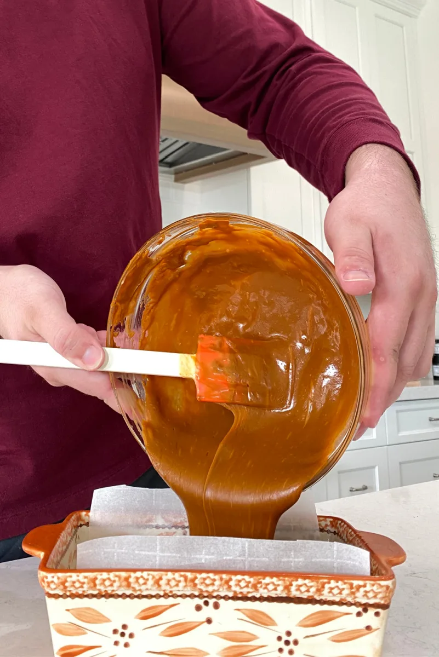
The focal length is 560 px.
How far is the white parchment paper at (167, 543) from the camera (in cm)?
30.7
